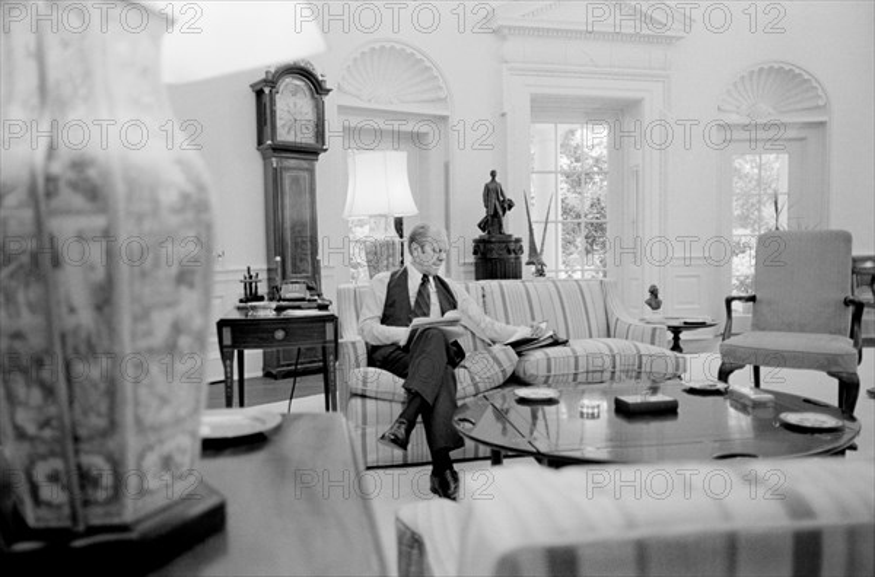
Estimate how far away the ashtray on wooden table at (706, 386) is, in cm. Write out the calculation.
Opposite edges: (683, 387), (728, 387)
True span ≈ 17.6 cm
Apparent span = 728 - 683 = 45 px
Focal length ≈ 740 px
Distance from the camera = focal length · true span / apparent span = 740 · 17.6 / 45 = 289.4 cm
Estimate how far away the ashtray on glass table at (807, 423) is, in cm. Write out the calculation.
Opposite edges: (778, 420), (844, 424)
True span ≈ 20.6 cm
Apparent span = √((844 - 778)² + (424 - 420)²) = 66 px
Distance from the camera = focal length · true span / apparent span = 740 · 20.6 / 66 = 231.0 cm
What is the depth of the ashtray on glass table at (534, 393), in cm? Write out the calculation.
Opposite edges: (514, 394), (560, 394)
True span ≈ 17.0 cm
Apparent span = 560 - 514 = 46 px
Distance from the camera = focal length · true span / apparent span = 740 · 17.0 / 46 = 273.5 cm
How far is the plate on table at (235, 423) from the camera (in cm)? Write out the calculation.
Opposite edges: (200, 424), (282, 422)
True span ≈ 10.5 cm
Apparent span = √((282 - 200)² + (424 - 422)²) = 82 px
Distance from the camera = focal length · true span / apparent span = 740 · 10.5 / 82 = 94.8 cm
